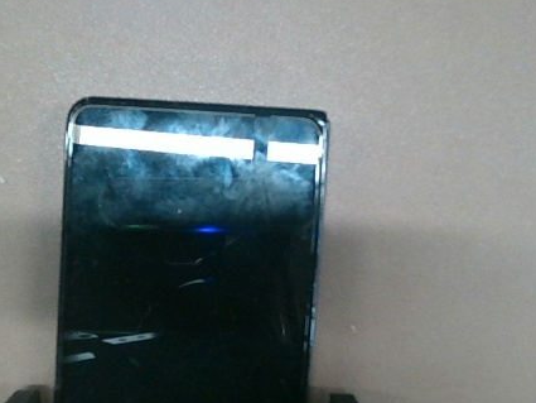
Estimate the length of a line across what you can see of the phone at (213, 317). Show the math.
Actual size ~ 7.1 cm
Endpoints: (58, 311), (313, 322)
Size in pixels = sqrt((313 - 58)**2 + (322 - 311)**2) = 255 px
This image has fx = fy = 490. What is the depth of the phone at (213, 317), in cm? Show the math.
Depth = focal length * actual size / size in pixels = 490 * 7.1 / 255 = 13.6 cm
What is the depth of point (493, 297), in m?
0.143
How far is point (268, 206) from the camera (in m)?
0.132
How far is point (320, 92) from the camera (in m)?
0.139
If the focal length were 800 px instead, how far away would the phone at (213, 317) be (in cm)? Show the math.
Depth = focal length * actual size / size in pixels = 800 * 7.1 / 255 = 22.3 cm
